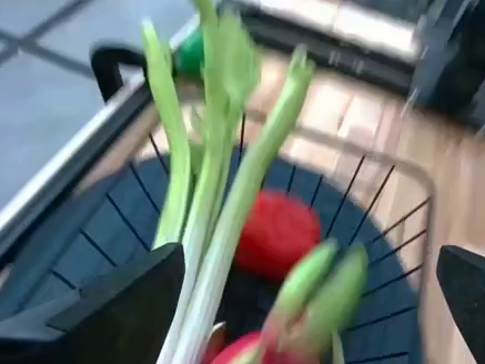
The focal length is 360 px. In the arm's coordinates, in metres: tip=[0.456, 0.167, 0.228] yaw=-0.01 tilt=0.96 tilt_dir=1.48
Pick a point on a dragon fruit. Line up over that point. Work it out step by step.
Dragon fruit: pixel (274, 357)
Going straight down, the gripper lands at: (277, 358)
Gap right in the image ≈ -0.001 m
Gap up in the image ≈ 0.000 m
Image right, in the arm's axes = (cos(yaw), sin(yaw)) = (cos(-0.01), sin(-0.01)) = (1.000, -0.010)
Image up, in the arm's axes = (-sin(yaw), cos(yaw)) = (0.010, 1.000)
Move = gap right × image right + gap up × image up = -0.001 × (1.000, -0.010) + 0.000 × (0.010, 1.000) = (-0.001, 0.000) m
New position = tip + move = (0.456, 0.167) + (-0.001, 0.000) = (0.455, 0.167) m
Distance to move = √((-0.001)² + 0.000²) = 0.001 m
Lined up to begin with (within 0.02 m)? 0.001 < 0.02, so yes
